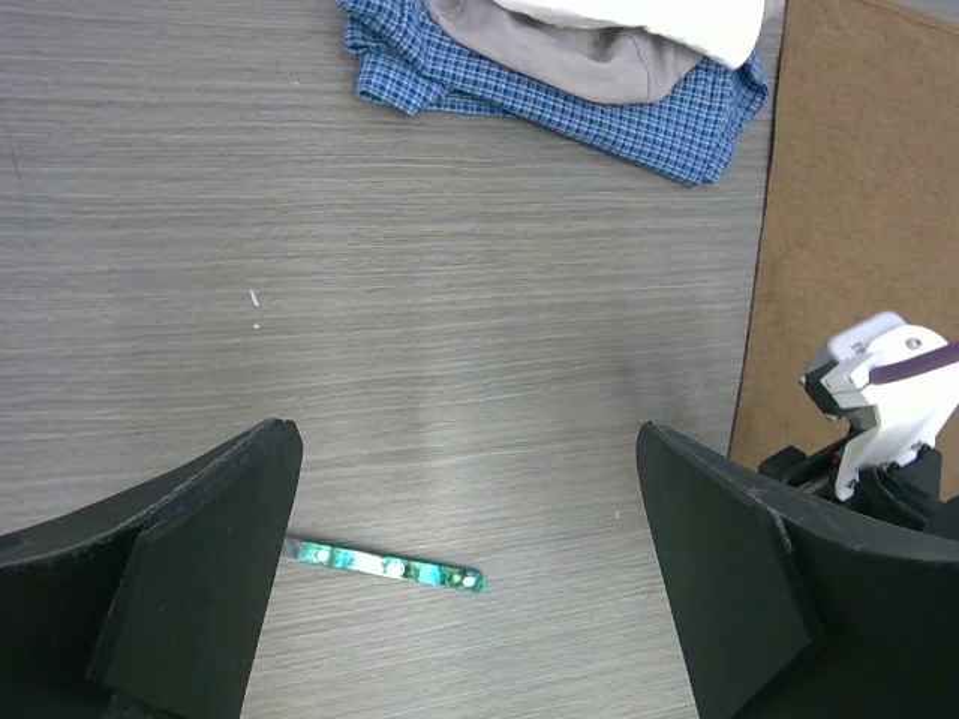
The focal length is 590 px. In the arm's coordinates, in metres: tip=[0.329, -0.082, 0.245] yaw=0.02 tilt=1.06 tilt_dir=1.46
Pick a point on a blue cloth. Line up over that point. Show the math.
Blue cloth: at (681, 135)
Spot straight below the gripper: (390, 451)
Error right in the image: about 0.199 m
Error up in the image: about 0.223 m
Image right, in the arm's axes = (cos(yaw), sin(yaw)) = (cos(0.02), sin(0.02)) = (1.000, 0.020)
Image up, in the arm's axes = (-sin(yaw), cos(yaw)) = (-0.020, 1.000)
Move = error right * image right + error up * image up = 0.199 * (1.000, 0.020) + 0.223 * (-0.020, 1.000) = (0.195, 0.227) m
Goal = tip + move = (0.329, -0.082) + (0.195, 0.227) = (0.524, 0.145) m
Distance to move = sqrt(0.195^2 + 0.227^2) = 0.299 m
Lined up already (within 0.02 m)? 0.299 >= 0.02, so no
